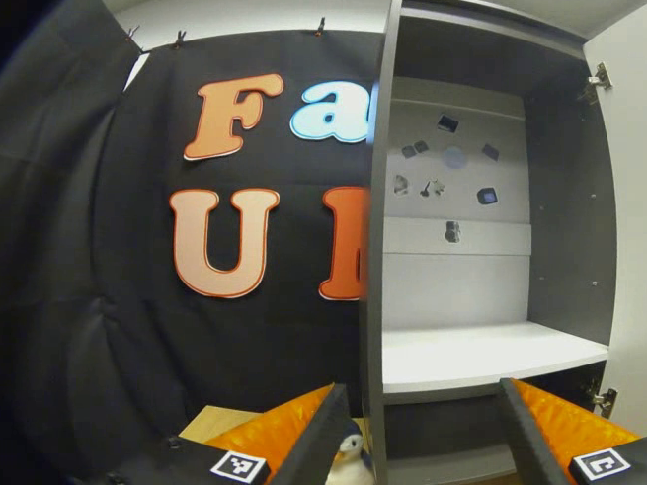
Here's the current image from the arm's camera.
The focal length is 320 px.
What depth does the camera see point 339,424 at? about 5.0 in
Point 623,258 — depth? about 11.1 in
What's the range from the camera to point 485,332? about 19.8 in
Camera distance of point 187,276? about 32.1 in
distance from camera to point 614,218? about 12.2 in
